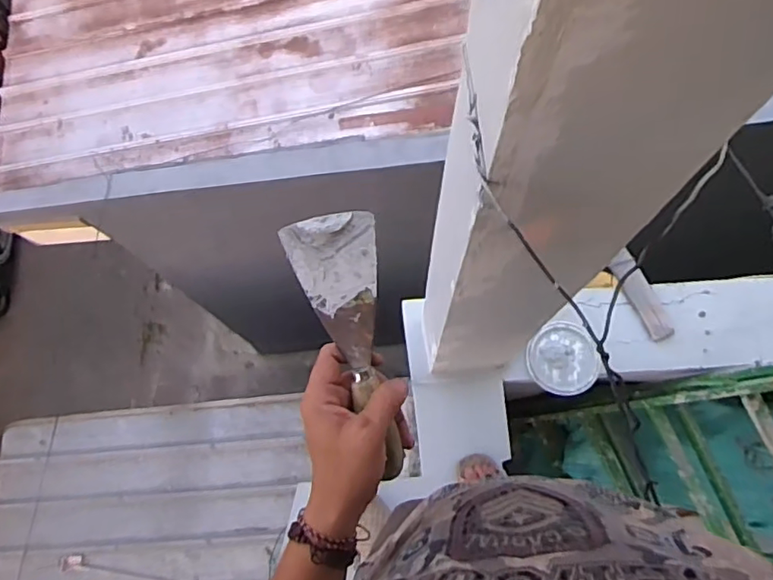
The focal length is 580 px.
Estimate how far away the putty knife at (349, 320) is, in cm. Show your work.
Opposite edges: (295, 222), (401, 470)
Actual size parallel to the image plane ~ 20.1 cm
Size in pixels = sqrt((401 - 295)**2 + (470 - 222)**2) = 270 px
Distance = focal length * actual size / size in pixels = 580 * 20.1 / 270 = 43.2 cm
